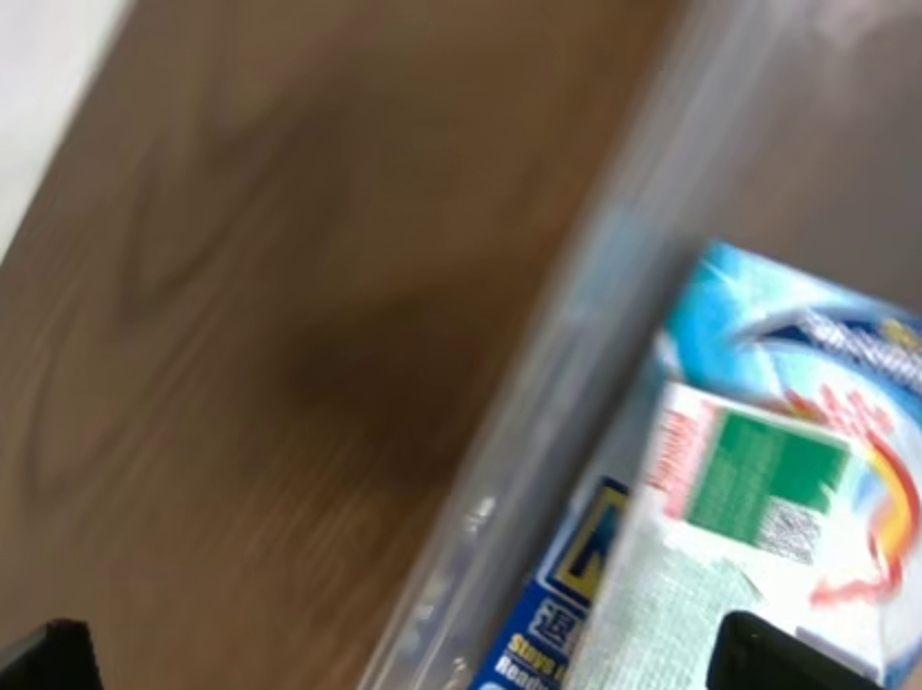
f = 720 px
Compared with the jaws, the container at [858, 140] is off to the right.
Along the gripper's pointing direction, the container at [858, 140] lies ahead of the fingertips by 18.7 centimeters.
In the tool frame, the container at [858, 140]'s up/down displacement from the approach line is 4.5 centimeters up.
